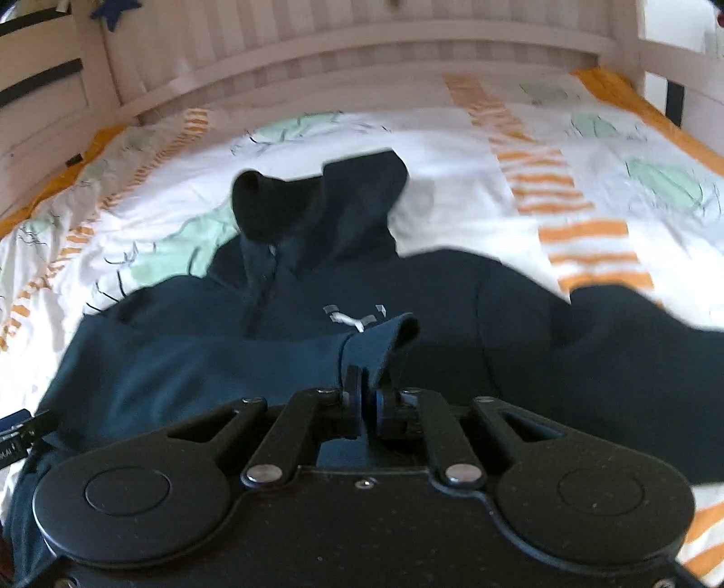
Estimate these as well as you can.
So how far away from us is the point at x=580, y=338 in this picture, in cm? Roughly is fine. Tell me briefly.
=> Roughly 16cm from the viewpoint.
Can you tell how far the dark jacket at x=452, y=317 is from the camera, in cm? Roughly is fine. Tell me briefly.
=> I'd estimate 21cm.
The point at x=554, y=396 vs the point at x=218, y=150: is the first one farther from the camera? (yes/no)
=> No
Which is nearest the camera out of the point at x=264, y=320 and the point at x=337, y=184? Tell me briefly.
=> The nearer one is the point at x=264, y=320.
